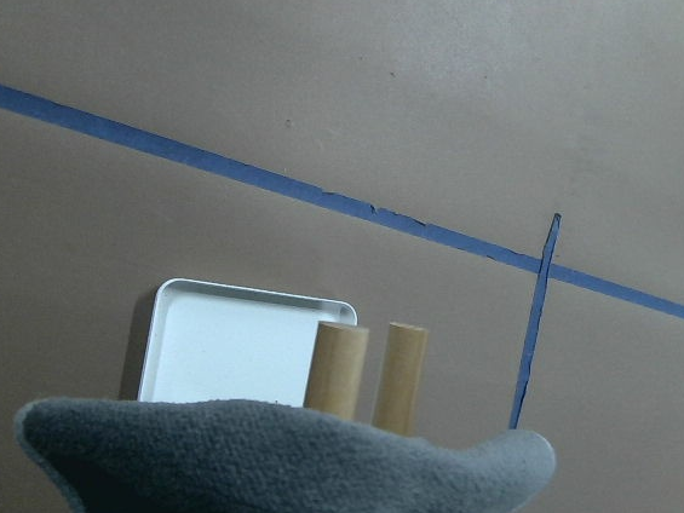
- depth to the surface at x=432, y=16: 34 centimeters
- direct distance the surface at x=248, y=56–the surface at x=242, y=355: 15 centimeters
- the surface at x=92, y=165 or the surface at x=529, y=197 farther away: The surface at x=529, y=197
- distance between the surface at x=432, y=16 and the surface at x=218, y=368: 24 centimeters
- the surface at x=329, y=364 depth (from camera): 17 centimeters
